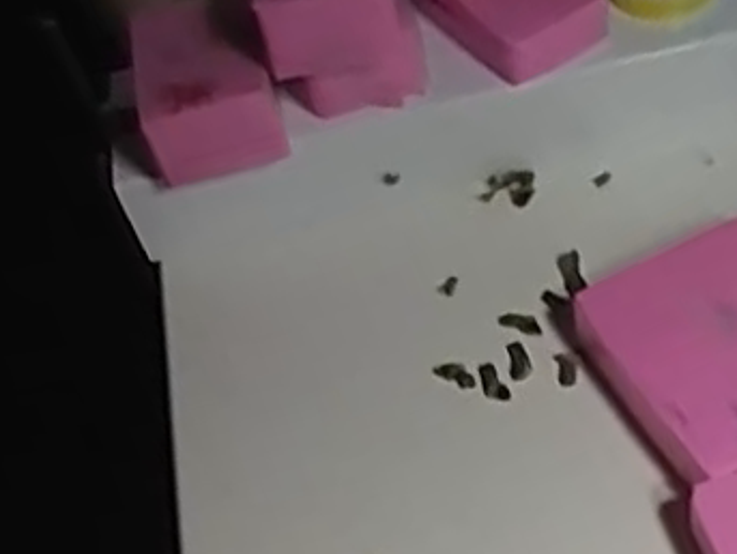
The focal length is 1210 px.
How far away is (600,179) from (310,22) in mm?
133

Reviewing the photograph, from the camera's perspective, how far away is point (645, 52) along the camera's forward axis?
0.468 meters

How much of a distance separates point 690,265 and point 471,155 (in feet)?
0.352

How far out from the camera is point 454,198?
1.611 ft

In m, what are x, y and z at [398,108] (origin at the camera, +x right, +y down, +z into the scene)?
(0.012, -0.064, 0.474)

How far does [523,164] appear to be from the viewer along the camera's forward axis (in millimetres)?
488

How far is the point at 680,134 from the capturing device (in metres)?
0.480

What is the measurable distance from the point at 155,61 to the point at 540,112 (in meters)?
0.147

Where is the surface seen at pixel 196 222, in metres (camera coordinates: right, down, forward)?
(-0.069, -0.021, 0.494)

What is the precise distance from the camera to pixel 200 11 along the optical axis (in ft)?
1.583

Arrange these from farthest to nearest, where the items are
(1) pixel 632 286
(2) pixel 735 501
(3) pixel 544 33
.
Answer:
(3) pixel 544 33 > (1) pixel 632 286 > (2) pixel 735 501

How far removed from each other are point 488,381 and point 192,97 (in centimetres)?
14.7

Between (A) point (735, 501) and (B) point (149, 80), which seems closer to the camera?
(A) point (735, 501)

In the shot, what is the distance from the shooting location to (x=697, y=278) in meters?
0.409

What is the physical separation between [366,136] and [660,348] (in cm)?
15.1

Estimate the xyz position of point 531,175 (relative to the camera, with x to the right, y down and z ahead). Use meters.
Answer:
(0.066, -0.041, 0.490)

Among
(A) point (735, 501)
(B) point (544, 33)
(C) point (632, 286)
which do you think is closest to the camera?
(A) point (735, 501)

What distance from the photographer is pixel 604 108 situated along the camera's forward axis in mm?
476

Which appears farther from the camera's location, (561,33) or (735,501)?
(561,33)

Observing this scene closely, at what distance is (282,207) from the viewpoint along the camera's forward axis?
0.493 meters

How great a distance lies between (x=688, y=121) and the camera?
0.480 metres

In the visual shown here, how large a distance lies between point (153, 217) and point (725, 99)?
23.1cm
